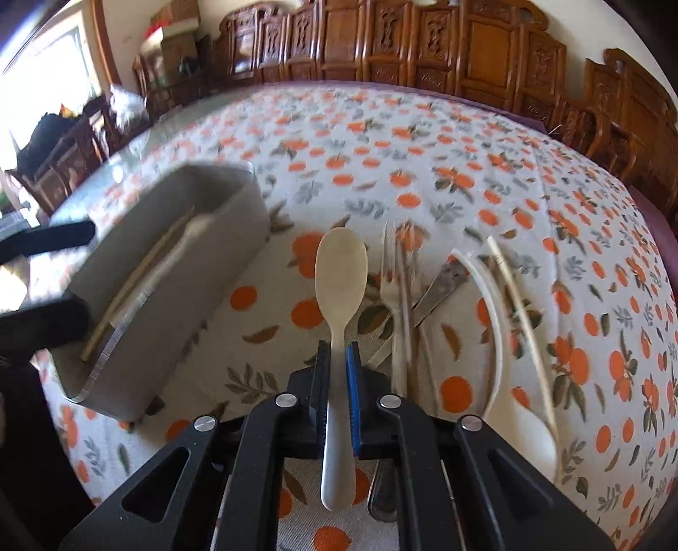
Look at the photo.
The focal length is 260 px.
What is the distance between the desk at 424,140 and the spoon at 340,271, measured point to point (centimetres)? Around 26.3 cm.
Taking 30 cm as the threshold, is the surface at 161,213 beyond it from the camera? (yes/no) No.
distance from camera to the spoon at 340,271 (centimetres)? Around 15.3 cm.
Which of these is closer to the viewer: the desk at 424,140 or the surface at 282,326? The surface at 282,326.
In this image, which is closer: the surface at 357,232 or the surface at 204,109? The surface at 357,232.
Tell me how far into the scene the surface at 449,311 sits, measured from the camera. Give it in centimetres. Around 15.6 cm.
